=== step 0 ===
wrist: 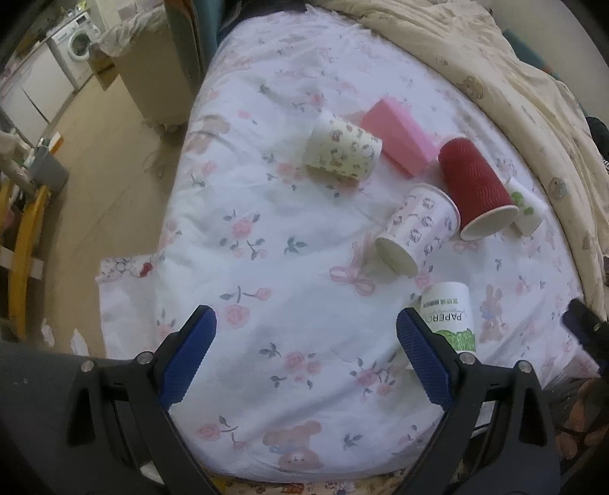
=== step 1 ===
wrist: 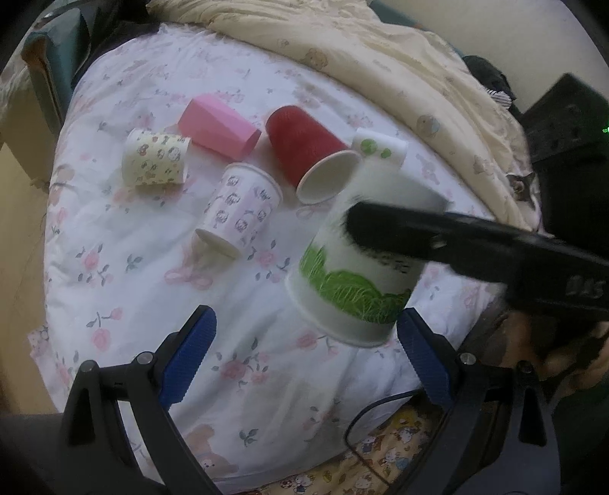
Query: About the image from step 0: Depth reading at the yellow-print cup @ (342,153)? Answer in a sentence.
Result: Along the camera's viewing axis, the yellow-print cup @ (342,153) is 8.4 in out.
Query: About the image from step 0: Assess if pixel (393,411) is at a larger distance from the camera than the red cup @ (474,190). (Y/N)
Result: N
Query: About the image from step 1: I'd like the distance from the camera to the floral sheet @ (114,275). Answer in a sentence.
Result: The z-distance from the camera to the floral sheet @ (114,275) is 6.9 in.
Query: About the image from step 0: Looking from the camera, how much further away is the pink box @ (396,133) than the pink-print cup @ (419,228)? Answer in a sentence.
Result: Compared with the pink-print cup @ (419,228), the pink box @ (396,133) is farther from the lens by 2.0 in.
